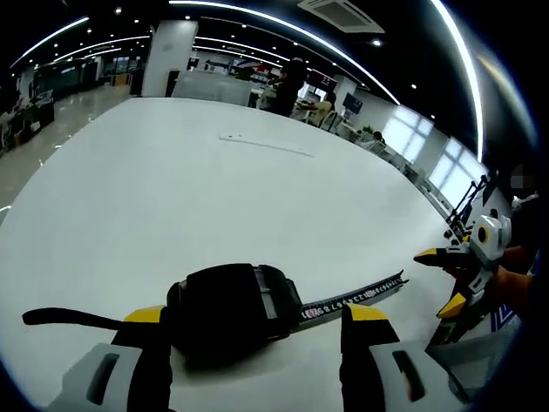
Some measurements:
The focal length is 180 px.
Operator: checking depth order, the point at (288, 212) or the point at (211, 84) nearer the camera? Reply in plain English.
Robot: The point at (288, 212).
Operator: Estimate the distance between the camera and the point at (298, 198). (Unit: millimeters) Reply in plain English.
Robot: Approximately 333 mm.
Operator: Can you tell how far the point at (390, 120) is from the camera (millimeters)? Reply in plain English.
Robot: 4539 mm.
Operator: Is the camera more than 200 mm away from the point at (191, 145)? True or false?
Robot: true
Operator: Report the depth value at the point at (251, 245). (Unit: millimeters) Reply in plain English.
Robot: The camera is 211 mm from the point at (251, 245).
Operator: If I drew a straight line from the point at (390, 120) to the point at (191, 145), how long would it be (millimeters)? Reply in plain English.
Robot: My estimate is 6263 mm.
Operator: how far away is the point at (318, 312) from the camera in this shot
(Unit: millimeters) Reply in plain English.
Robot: The camera is 159 mm from the point at (318, 312).
